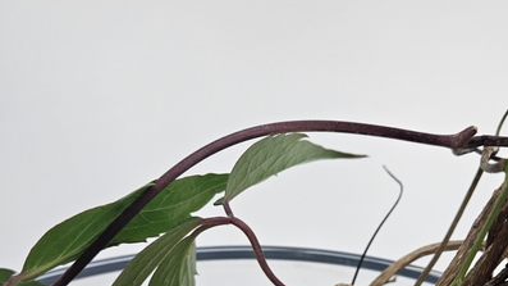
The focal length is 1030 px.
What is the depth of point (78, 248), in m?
0.265
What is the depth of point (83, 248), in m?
0.265
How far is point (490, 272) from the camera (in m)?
0.234
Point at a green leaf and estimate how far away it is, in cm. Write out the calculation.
Position in the image: (134, 231)
Edge pixels: (24, 262), (227, 177)
Apparent span = √((227 − 24)² + (262 − 177)²) = 220 px
Actual span ≈ 5.8 cm
Distance = focal length × actual span / apparent span = 1030 × 5.8 / 220 = 27.2 cm
